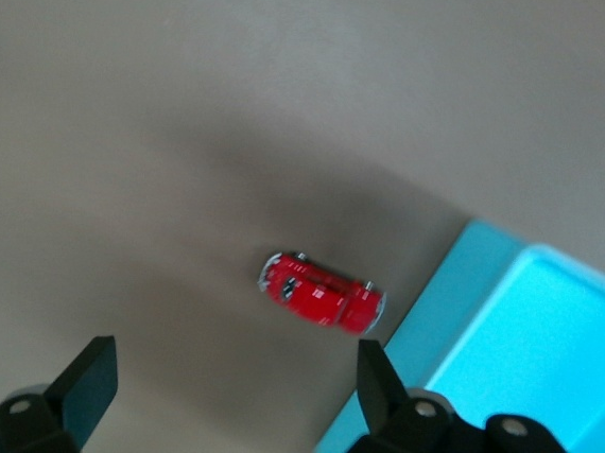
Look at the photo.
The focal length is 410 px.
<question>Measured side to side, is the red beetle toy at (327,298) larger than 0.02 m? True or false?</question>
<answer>True.</answer>
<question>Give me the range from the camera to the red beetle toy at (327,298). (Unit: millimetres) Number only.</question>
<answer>351</answer>
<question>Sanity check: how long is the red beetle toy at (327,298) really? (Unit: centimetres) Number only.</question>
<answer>11.5</answer>
